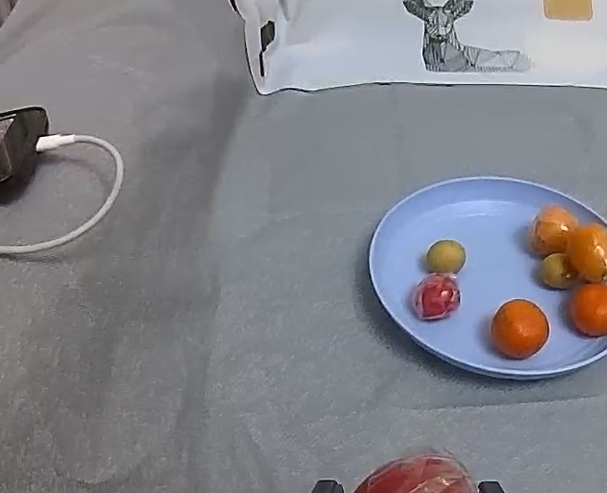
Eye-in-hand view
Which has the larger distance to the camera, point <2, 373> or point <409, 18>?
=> The more distant is point <409, 18>.
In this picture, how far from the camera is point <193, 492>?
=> The depth is 35.4 cm.
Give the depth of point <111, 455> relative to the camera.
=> Maybe 32.4 cm.
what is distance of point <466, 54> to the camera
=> I'd say 74.7 cm.
